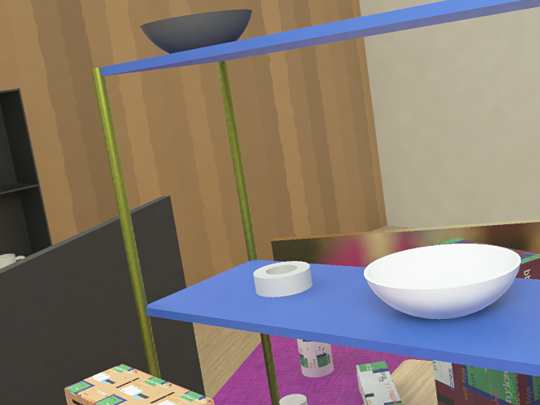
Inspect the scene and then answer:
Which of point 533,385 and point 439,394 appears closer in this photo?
point 533,385

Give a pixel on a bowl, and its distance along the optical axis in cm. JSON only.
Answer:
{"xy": [197, 30], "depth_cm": 66.5}

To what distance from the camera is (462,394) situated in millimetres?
911

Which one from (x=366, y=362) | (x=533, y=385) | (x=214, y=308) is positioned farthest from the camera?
(x=366, y=362)

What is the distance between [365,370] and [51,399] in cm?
46.6

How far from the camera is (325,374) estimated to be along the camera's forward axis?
1.132m

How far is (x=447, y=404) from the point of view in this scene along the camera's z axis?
944 millimetres

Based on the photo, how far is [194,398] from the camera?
607 mm

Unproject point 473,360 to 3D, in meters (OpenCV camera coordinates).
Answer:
(0.142, 0.110, 0.517)

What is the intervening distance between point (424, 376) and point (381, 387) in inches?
4.98

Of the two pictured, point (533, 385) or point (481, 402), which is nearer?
point (533, 385)

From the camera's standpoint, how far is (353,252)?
1.396 m

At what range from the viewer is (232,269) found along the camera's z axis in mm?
849

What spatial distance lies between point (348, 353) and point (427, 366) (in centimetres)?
14.6

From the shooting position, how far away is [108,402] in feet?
2.059

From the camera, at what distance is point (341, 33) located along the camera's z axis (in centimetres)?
53.5

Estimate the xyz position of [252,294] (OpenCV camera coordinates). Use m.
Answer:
(-0.017, 0.092, 0.741)

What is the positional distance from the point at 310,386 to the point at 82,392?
0.508m
